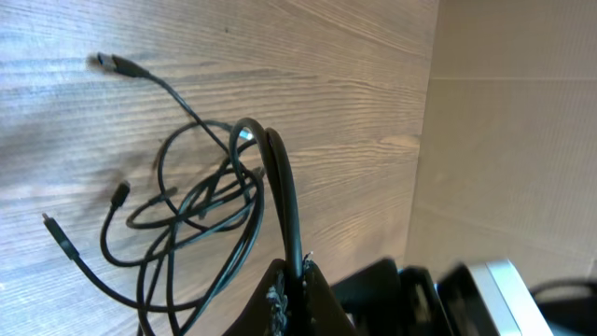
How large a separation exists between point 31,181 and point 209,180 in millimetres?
171

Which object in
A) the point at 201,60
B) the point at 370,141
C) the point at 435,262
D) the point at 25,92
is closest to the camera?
the point at 25,92

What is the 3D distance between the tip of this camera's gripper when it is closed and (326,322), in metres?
0.038

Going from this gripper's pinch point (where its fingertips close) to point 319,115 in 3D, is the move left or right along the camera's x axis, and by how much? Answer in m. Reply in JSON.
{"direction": "right", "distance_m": 0.035}

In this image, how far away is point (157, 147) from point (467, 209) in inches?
32.58

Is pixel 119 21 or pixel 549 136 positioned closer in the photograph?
pixel 119 21

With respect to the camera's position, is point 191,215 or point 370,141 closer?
point 191,215

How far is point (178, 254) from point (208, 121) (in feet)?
0.543

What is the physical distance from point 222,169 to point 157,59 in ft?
0.469

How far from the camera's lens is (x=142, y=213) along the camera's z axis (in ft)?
1.075

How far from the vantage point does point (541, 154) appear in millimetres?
721

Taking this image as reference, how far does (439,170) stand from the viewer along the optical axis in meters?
0.881

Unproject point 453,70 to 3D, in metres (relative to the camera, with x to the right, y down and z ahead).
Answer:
(0.420, -0.267, 0.820)

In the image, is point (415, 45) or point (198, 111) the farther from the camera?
point (415, 45)

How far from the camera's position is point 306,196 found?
537mm

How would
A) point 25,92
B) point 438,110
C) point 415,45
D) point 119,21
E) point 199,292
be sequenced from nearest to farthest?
point 25,92 < point 119,21 < point 199,292 < point 415,45 < point 438,110

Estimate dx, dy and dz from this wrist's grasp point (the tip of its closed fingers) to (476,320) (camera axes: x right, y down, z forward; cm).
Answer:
(8.7, 4.1, 5.1)

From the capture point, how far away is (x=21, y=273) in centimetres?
26.0

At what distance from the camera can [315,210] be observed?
56.6cm

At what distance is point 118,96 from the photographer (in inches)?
11.39

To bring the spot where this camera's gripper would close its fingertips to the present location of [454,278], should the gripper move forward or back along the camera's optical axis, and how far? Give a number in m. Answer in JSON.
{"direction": "forward", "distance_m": 0.071}

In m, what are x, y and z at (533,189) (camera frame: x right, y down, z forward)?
(0.578, 0.050, 0.742)

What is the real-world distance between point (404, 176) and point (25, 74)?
80.8 cm

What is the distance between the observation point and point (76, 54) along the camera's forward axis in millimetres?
260

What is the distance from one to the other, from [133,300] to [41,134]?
0.198m

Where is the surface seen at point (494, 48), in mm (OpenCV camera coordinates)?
(490, -302, 752)

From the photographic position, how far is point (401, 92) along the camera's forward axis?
74.2cm
